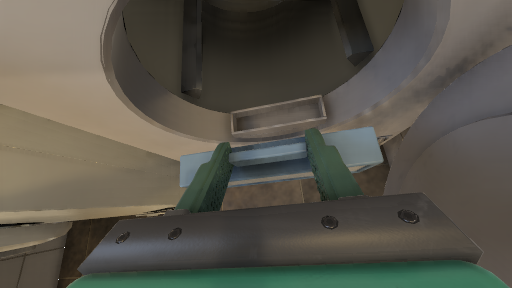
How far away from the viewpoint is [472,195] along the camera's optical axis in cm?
18.3

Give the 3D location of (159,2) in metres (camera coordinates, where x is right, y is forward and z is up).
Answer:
(-0.220, 0.425, 0.322)

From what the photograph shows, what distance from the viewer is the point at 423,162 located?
0.859ft

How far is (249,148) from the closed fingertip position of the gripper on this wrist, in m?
0.019

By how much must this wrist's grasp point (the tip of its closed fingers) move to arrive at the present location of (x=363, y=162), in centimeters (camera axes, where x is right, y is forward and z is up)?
(7.2, -1.1, -1.2)

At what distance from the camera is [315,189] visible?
2.211 feet

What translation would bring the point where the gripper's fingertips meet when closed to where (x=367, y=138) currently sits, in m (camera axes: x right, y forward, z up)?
(0.078, -0.006, 0.006)

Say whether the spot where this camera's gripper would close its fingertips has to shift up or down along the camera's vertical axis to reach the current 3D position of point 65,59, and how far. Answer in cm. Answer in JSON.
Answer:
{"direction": "up", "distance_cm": 7.5}

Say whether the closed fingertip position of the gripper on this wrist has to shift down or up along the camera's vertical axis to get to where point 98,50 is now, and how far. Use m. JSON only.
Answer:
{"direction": "up", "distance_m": 0.080}

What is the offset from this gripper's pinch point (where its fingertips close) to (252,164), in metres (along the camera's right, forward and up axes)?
(-0.013, 0.003, -0.015)

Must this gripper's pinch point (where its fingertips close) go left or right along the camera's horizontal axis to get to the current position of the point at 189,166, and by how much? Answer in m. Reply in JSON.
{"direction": "left", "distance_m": 0.070}

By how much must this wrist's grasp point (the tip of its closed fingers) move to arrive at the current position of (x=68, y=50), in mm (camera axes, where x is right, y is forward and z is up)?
(-164, 1, 79)

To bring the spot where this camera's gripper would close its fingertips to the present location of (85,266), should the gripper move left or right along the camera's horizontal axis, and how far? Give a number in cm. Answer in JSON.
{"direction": "left", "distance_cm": 6.4}

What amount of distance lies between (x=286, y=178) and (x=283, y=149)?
0.071m

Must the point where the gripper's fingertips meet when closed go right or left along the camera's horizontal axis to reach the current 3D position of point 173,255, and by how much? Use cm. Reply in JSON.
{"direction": "left", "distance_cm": 3.4}

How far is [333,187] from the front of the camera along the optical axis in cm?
8.4

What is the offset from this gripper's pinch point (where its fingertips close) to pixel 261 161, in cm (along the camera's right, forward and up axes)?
(-0.5, -0.5, -1.2)

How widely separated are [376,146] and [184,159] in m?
0.162

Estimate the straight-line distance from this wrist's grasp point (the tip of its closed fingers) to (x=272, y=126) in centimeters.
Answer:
24.2

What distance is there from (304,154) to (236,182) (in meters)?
0.082
